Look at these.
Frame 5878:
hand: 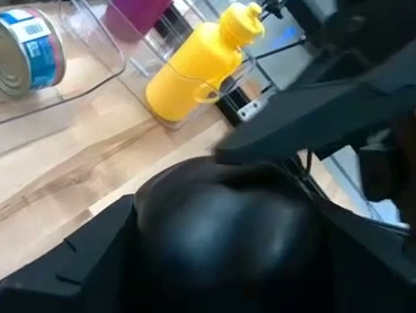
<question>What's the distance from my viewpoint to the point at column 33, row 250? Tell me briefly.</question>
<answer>322 mm, roughly.</answer>
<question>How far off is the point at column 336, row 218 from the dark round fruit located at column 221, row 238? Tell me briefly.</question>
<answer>Just about 31 mm.</answer>
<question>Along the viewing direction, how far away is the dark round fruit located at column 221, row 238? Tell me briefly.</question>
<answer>79 mm or so.</answer>
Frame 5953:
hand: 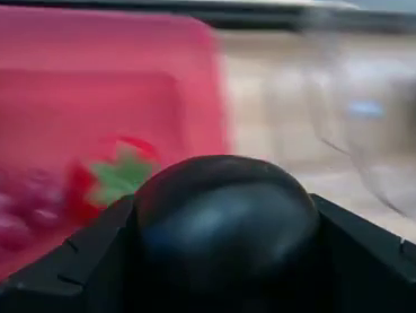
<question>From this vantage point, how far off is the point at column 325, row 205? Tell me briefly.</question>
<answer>Depth: 100 mm.</answer>
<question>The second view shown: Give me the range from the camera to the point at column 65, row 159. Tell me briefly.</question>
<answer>Roughly 271 mm.</answer>
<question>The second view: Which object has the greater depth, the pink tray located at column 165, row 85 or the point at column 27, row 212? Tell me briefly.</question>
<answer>the pink tray located at column 165, row 85</answer>
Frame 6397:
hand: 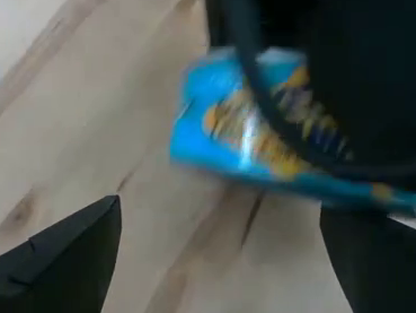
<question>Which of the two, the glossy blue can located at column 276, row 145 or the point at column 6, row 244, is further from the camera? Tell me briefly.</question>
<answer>The point at column 6, row 244 is the more distant one.</answer>
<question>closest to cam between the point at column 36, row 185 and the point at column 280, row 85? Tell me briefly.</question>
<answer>Should be the point at column 280, row 85.</answer>
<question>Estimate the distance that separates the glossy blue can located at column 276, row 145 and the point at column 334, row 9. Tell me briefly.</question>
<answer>Approximately 33 mm.</answer>
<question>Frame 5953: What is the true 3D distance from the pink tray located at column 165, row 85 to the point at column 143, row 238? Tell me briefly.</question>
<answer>I'd say 241 mm.</answer>
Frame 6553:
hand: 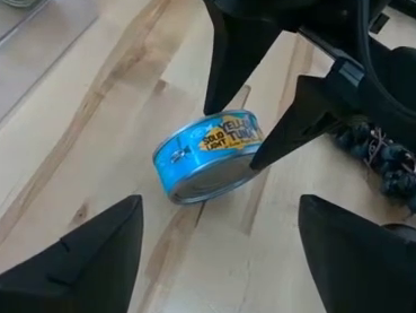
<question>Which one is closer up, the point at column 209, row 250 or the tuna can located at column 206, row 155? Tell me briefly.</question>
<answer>Pretty sure it's the tuna can located at column 206, row 155.</answer>
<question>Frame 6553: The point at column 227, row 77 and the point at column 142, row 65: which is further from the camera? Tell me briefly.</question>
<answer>The farther one is the point at column 142, row 65.</answer>
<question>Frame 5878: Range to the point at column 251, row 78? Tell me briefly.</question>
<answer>734 mm.</answer>
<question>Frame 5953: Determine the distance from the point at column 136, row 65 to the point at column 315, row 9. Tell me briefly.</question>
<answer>Roughly 194 mm in a straight line.</answer>
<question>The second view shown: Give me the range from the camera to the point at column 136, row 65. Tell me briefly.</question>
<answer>It's roughly 302 mm from the lens.</answer>
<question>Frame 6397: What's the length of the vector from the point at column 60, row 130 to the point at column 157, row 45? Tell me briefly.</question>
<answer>It's about 69 mm.</answer>
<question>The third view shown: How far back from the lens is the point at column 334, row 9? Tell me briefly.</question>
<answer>77 mm or so.</answer>
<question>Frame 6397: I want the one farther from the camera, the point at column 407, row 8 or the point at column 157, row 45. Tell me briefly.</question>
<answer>The point at column 157, row 45 is the more distant one.</answer>
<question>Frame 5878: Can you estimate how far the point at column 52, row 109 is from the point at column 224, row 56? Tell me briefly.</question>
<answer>213 mm or so.</answer>
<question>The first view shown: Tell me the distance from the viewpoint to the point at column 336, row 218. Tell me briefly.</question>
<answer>Depth: 91 mm.</answer>
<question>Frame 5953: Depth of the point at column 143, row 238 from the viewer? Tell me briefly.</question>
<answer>I'd say 85 mm.</answer>
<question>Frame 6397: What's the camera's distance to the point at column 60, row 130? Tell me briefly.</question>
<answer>That's 160 mm.</answer>
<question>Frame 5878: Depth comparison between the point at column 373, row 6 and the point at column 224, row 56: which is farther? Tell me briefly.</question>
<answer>The point at column 224, row 56.</answer>
